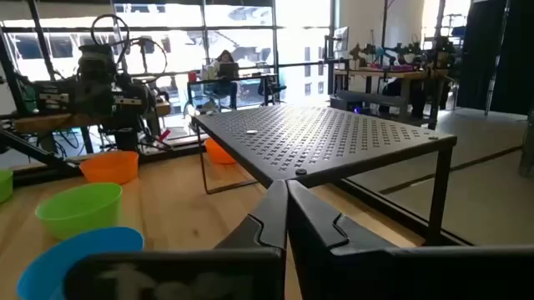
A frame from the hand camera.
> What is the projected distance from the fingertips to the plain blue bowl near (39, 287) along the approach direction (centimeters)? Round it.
roughly 13 cm
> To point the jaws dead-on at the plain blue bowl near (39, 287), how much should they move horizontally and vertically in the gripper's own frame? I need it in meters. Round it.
left: 0.26 m, down: 0.19 m
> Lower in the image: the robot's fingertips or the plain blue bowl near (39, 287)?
the plain blue bowl near (39, 287)
